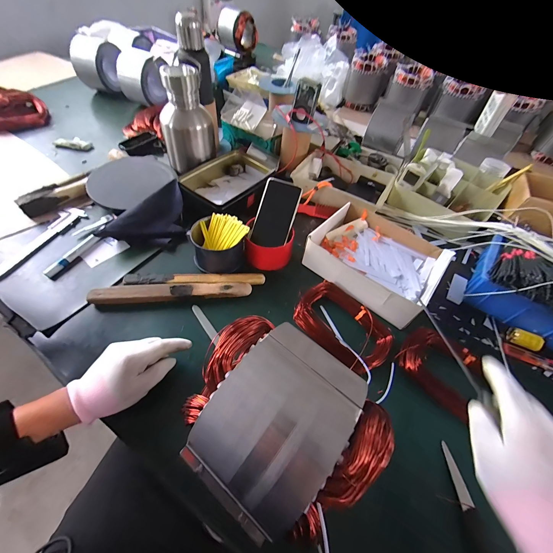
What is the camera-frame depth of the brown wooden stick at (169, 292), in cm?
46.7
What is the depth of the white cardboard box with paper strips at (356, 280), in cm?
52.6
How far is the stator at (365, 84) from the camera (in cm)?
110.7
